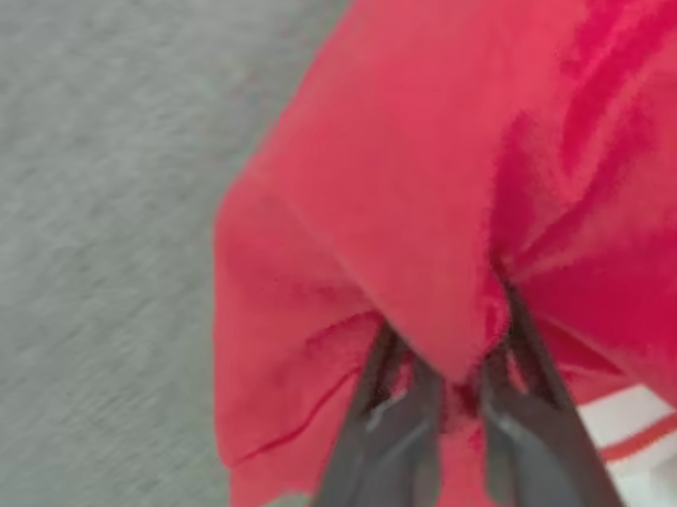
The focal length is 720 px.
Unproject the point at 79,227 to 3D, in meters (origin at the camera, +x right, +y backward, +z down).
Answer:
(-0.058, -0.175, -0.006)

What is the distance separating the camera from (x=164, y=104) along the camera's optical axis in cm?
16.8

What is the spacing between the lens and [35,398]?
18.1 centimetres

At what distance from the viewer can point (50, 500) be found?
0.182 m

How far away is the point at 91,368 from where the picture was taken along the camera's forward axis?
0.176 m

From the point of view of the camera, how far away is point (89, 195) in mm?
174

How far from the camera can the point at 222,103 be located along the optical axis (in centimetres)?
16.3

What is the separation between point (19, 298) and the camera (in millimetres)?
181

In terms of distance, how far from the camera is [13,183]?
0.180 meters

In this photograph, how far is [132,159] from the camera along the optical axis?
17.1 cm

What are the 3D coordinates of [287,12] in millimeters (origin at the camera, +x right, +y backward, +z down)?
(-11, -158, -53)

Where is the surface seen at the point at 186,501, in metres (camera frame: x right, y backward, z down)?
(-0.033, -0.172, 0.055)
